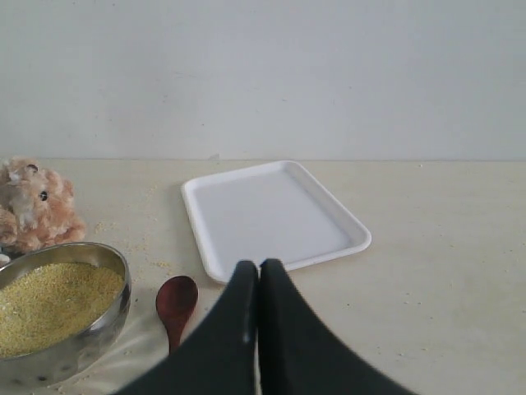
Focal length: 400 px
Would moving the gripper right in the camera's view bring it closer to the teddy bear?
No.
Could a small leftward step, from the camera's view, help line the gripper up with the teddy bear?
Yes.
